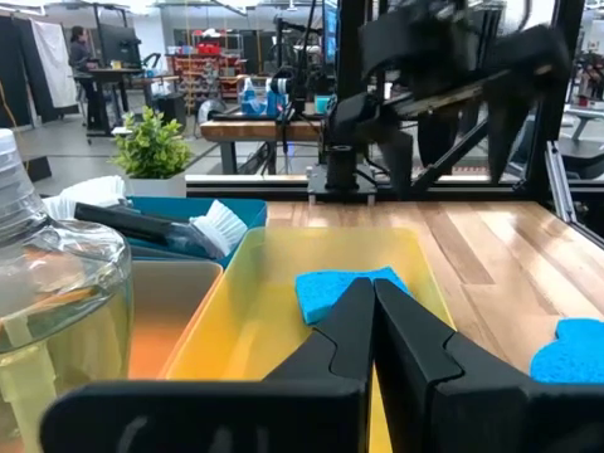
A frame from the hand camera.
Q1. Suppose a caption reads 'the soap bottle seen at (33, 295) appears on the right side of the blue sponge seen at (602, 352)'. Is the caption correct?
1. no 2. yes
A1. 1. no

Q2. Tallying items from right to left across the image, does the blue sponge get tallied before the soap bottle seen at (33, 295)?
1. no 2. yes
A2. 2. yes

